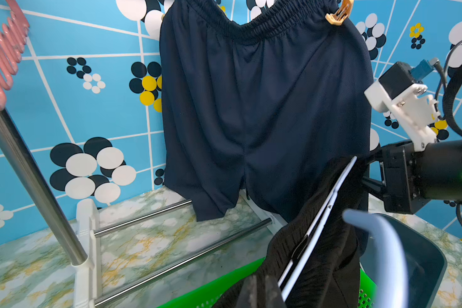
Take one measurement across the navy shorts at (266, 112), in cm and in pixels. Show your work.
Actual span: about 37.6 cm
Edge pixels: (266, 11), (266, 209)
Apparent span = 209 - 11 = 198 px
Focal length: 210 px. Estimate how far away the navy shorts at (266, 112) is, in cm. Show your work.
Depth = focal length * actual span / apparent span = 210 * 37.6 / 198 = 39.9 cm
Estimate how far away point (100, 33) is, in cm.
42.0
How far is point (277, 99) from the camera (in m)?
0.358
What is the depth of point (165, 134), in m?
0.538
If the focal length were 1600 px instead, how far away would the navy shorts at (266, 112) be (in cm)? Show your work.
Depth = focal length * actual span / apparent span = 1600 * 37.6 / 198 = 303.8 cm
